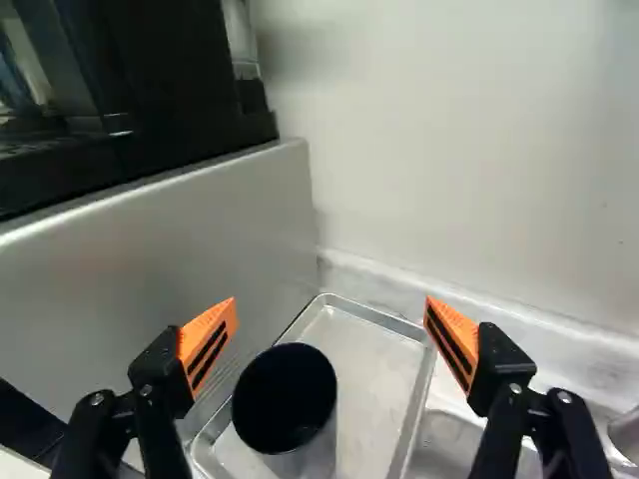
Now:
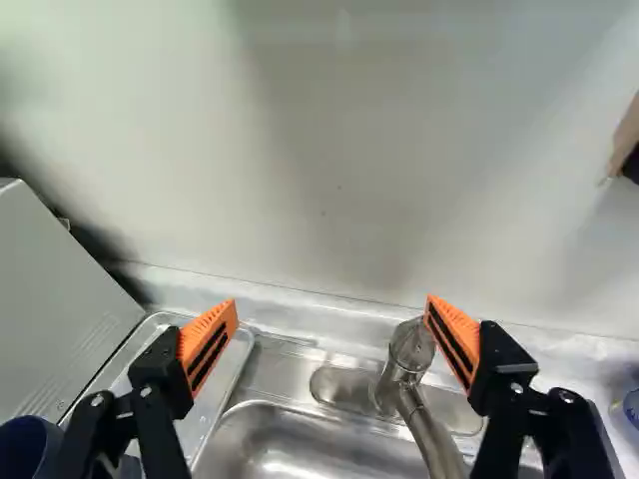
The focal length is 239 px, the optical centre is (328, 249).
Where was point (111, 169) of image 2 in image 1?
[363, 146]
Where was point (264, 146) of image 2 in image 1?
[573, 124]
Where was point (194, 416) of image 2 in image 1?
[380, 407]
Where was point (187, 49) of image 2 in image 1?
[541, 29]
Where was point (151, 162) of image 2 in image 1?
[415, 140]
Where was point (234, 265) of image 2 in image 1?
[431, 258]
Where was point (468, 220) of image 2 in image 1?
out of view
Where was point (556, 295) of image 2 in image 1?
out of view
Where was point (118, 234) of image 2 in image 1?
[320, 212]
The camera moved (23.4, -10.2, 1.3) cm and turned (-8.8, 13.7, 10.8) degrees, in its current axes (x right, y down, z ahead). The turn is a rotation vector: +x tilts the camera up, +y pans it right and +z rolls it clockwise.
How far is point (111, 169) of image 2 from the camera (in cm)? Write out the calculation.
Match in image 1: (363, 146)
Lens distortion: small
Without the rotation = (363, 146) rotated by (8.8, -13.7, -10.8) degrees = (281, 99)
Parallax in x = 281 − 111 = 170 px
Pixels from centre = 281 − 328 = -47 px
Depth = (focal length × move right − pixels from centre × move ahead) / parallax = (239 × 23.4 − (-47) × 1.3) / 170 = (5592.6 − (-61.1)) / 170 = 5653.7 / 170 = 33.3 cm
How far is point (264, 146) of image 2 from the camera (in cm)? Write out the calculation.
Match in image 1: (573, 124)
Lens distortion: too large to triangulate
Depth by eye ≈ 25.6 cm
